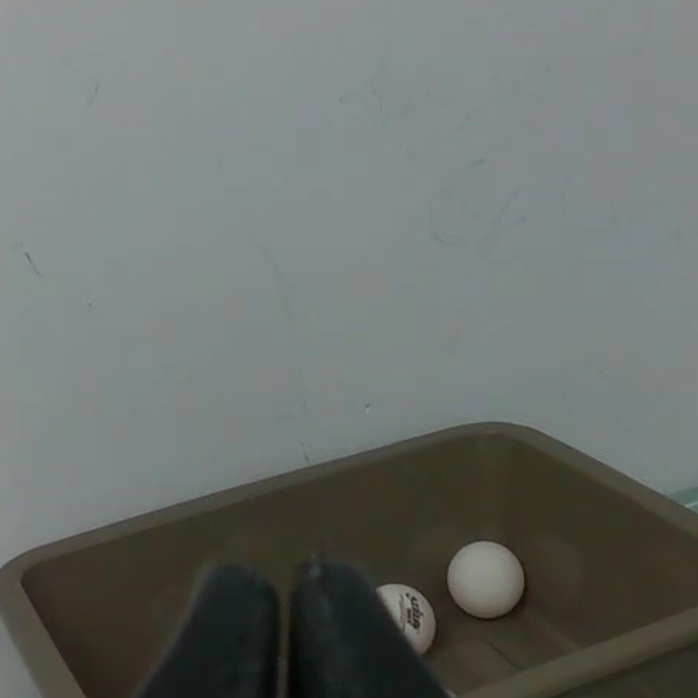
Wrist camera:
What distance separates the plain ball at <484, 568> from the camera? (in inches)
28.2

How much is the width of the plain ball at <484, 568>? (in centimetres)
4.0

